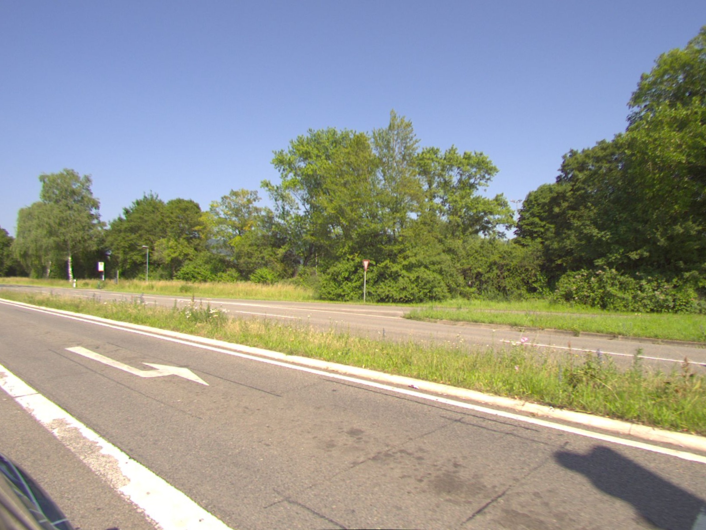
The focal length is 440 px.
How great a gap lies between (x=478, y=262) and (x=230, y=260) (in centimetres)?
3425

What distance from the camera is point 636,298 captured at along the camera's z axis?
21.2 m

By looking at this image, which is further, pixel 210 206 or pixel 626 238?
pixel 210 206

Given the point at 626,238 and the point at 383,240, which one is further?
the point at 383,240

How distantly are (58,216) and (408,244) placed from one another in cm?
6309

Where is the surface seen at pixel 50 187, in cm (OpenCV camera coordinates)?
(-4736, -1172, 7134)

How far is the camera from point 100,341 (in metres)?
10.0

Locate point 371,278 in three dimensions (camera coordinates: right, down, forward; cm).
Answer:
(125, 88, 2859)

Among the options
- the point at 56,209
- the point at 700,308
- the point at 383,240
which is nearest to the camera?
the point at 700,308

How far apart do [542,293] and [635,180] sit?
13384 millimetres

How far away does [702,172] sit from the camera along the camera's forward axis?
2477 centimetres

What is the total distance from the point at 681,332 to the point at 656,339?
896 mm

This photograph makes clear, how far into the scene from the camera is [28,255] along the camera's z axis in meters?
80.1

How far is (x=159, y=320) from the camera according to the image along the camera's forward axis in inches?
487

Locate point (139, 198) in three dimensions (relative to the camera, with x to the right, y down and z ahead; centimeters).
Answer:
(-3849, -1156, 8132)

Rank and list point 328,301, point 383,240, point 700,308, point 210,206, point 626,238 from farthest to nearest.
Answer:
point 210,206
point 328,301
point 383,240
point 626,238
point 700,308

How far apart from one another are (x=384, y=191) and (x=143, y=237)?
173 feet

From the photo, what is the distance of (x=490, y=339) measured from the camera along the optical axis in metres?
11.0

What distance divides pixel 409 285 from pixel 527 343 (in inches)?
662

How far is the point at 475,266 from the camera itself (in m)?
35.5

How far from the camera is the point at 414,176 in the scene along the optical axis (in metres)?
30.4

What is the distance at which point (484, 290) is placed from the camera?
35.4 m

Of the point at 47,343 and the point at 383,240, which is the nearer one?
the point at 47,343
